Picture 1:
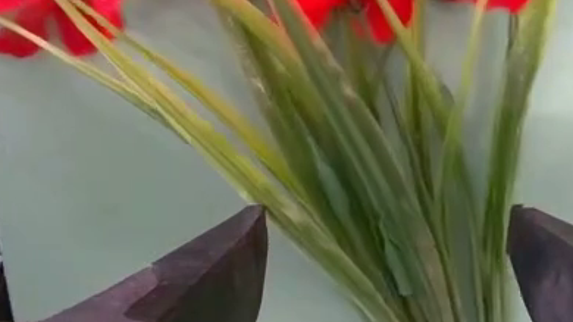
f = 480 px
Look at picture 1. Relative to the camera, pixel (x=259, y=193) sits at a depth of 13 centimetres.
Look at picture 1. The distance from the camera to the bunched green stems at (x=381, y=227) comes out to 12 centimetres.
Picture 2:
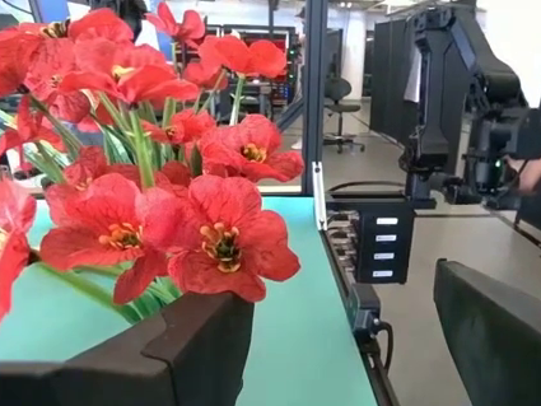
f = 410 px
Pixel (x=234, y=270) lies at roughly 10 centimetres from the camera.
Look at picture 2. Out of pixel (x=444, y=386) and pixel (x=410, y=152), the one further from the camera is pixel (x=444, y=386).
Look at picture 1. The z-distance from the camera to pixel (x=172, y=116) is 12 centimetres.
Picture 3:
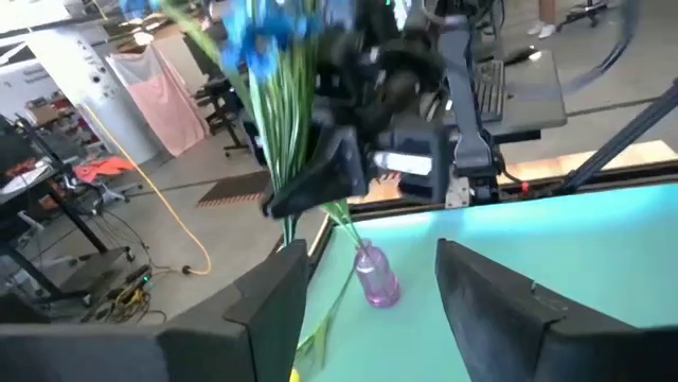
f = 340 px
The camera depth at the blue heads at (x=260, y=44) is 18 centimetres.
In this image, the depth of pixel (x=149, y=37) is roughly 538 centimetres.
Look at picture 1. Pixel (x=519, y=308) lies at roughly 13 centimetres from the camera.
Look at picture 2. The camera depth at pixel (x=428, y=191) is 89 centimetres.
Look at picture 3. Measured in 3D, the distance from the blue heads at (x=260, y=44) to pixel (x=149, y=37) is 646 centimetres.
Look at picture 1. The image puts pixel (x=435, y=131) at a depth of 12 centimetres.
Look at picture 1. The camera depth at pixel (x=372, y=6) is 11 centimetres.
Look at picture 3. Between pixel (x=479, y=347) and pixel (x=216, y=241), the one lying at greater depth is pixel (x=216, y=241).
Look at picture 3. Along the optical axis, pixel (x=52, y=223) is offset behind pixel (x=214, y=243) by 153 centimetres.
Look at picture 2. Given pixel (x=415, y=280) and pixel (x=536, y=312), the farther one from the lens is pixel (x=415, y=280).
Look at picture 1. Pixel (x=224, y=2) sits 11 centimetres from the camera.
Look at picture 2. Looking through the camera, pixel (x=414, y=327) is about 187 centimetres away.
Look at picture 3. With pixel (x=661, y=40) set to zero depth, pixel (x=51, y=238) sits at 91 centimetres.
